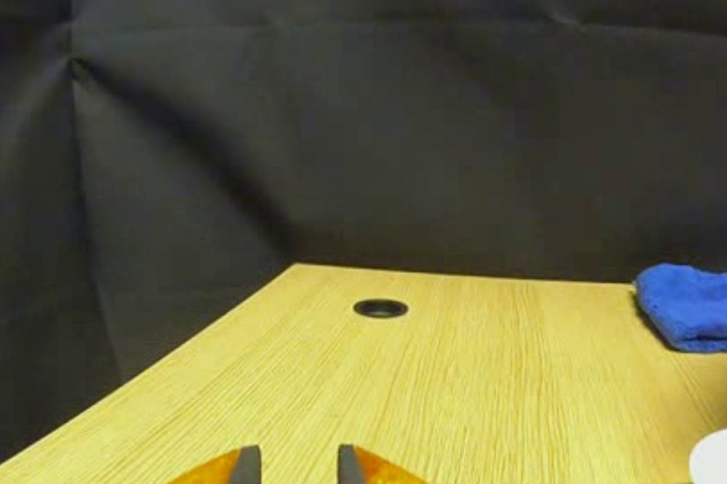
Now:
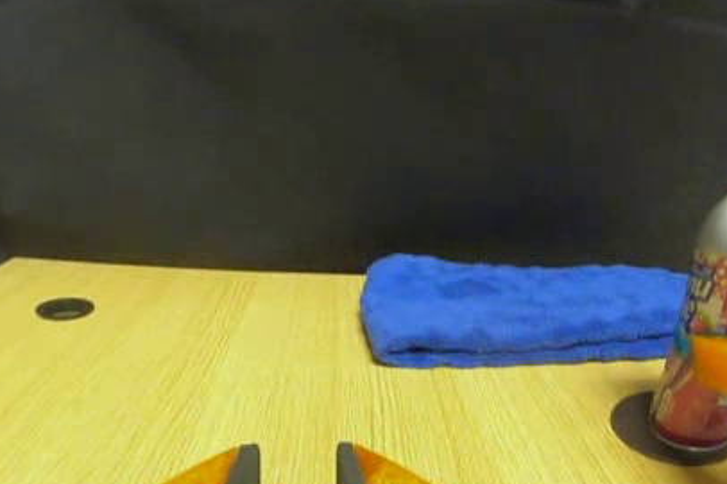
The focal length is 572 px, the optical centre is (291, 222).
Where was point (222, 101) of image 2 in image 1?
[524, 125]
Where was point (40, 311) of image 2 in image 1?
[357, 309]
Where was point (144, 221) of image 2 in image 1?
[442, 231]
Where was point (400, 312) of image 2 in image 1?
[681, 309]
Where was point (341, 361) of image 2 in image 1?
[642, 349]
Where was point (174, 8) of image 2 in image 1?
[480, 40]
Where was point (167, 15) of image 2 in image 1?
[474, 46]
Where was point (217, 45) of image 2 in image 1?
[520, 76]
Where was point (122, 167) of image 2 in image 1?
[427, 182]
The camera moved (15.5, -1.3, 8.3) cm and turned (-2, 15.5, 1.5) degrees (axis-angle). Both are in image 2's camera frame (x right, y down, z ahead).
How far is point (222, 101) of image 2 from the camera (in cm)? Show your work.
In image 1: (524, 125)
Lens distortion: too large to triangulate
Depth by eye ≈ 54.8 cm
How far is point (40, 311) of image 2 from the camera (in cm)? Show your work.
In image 1: (357, 309)
Lens distortion: too large to triangulate
Depth by eye ≈ 51.4 cm
